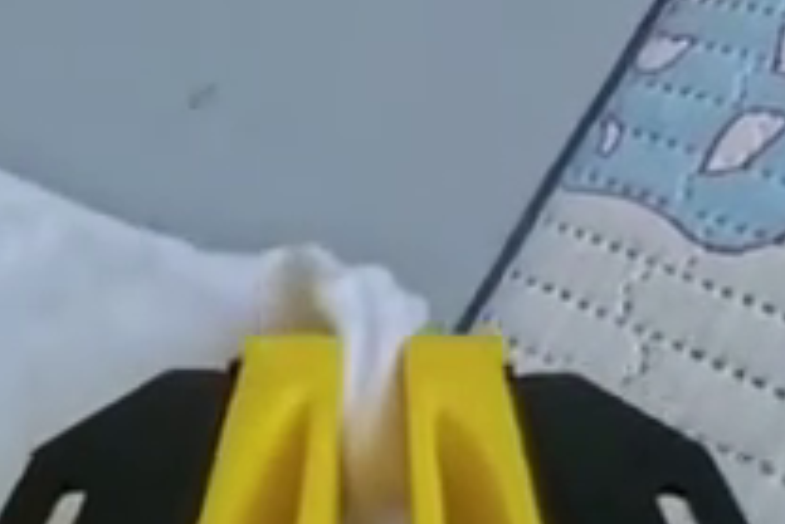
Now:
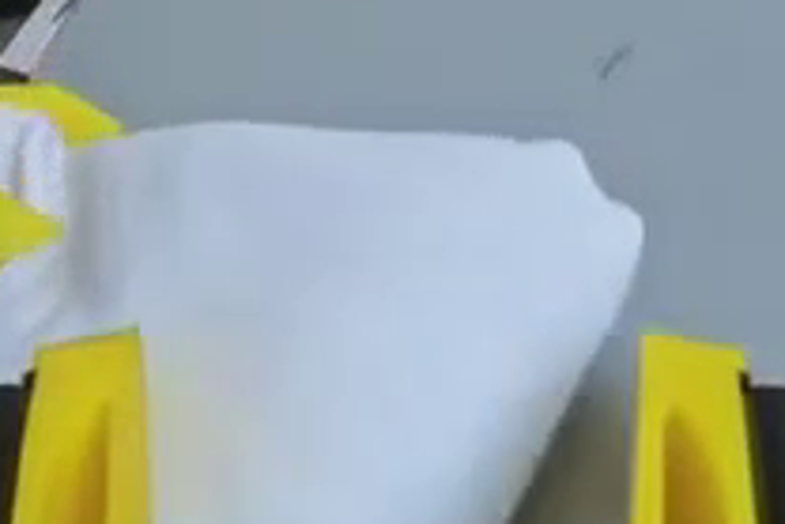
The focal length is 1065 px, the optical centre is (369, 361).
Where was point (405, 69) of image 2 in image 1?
[80, 68]
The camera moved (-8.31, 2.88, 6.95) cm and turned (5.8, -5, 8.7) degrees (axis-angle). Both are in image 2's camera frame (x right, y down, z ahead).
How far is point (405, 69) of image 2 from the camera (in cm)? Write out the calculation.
Match in image 1: (80, 68)
Lens distortion: too large to triangulate
Depth ~ 27.1 cm
